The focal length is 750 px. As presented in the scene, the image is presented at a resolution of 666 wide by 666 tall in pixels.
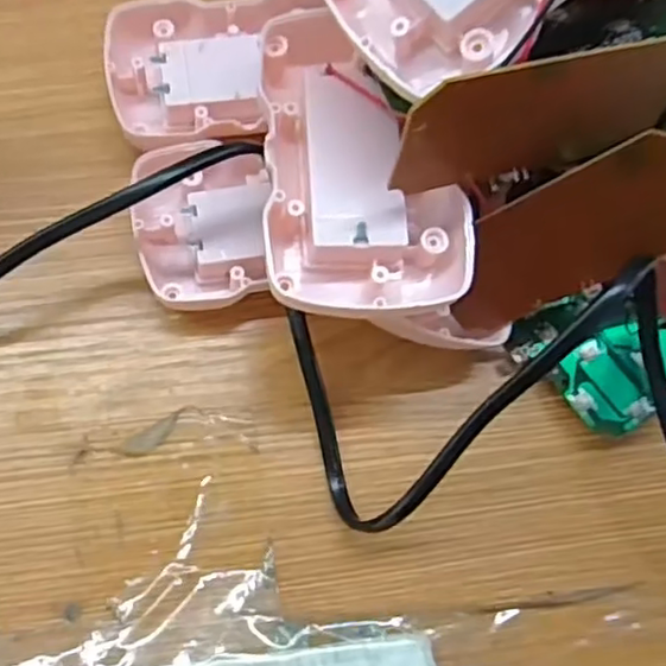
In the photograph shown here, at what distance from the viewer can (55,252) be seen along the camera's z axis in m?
0.24

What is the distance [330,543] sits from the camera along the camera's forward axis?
0.734 ft

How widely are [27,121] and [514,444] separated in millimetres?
197

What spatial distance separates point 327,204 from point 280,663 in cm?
12.7

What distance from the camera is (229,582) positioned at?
0.706 ft

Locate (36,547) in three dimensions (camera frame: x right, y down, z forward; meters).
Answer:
(-0.089, 0.064, 0.210)

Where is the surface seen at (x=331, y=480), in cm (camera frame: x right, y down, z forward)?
(-0.2, 4.6, 22.9)

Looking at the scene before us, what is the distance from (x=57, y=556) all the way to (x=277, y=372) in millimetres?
87

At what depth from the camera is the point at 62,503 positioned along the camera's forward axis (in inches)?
8.47

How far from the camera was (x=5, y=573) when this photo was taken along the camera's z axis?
0.678 feet

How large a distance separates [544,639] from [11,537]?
0.16 meters

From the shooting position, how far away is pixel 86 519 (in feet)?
0.71

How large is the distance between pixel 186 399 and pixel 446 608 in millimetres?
100

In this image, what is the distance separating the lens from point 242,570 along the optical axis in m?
0.22

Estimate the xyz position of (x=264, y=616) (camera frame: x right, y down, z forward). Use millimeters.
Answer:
(-21, 82, 212)

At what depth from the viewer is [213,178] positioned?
9.88 inches

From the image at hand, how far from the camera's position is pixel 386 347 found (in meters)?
0.25
